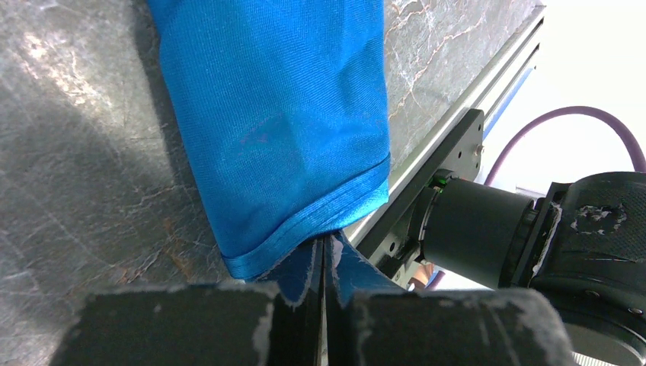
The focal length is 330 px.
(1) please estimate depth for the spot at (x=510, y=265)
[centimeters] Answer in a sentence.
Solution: The spot at (x=510, y=265) sits 18.2 centimetres from the camera.
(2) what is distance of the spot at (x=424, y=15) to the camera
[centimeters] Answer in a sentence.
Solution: From the viewpoint of this photo, the spot at (x=424, y=15) is 17.7 centimetres away.
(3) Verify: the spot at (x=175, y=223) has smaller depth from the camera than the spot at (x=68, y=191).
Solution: No
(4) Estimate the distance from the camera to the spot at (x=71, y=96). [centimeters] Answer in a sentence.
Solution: The spot at (x=71, y=96) has a depth from the camera of 7.2 centimetres.
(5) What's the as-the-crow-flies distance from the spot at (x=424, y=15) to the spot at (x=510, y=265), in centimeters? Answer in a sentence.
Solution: The 3D distance between the spot at (x=424, y=15) and the spot at (x=510, y=265) comes to 14.5 centimetres.
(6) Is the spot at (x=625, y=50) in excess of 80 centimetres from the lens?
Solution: No
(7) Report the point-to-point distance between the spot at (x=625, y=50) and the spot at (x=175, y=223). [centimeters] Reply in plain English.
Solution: Straight-line distance, the spot at (x=625, y=50) to the spot at (x=175, y=223): 47.5 centimetres.
